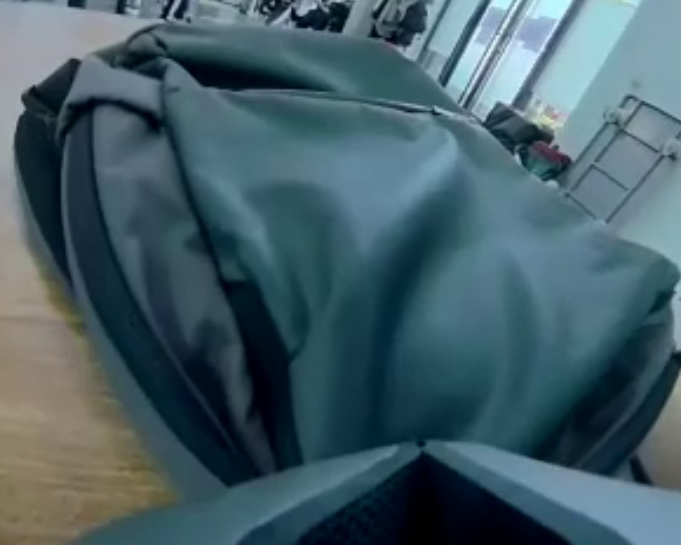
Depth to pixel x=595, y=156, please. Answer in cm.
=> 207.5cm.
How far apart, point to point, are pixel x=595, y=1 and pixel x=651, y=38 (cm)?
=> 116.5cm.
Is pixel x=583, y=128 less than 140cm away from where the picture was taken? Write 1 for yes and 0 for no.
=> 0
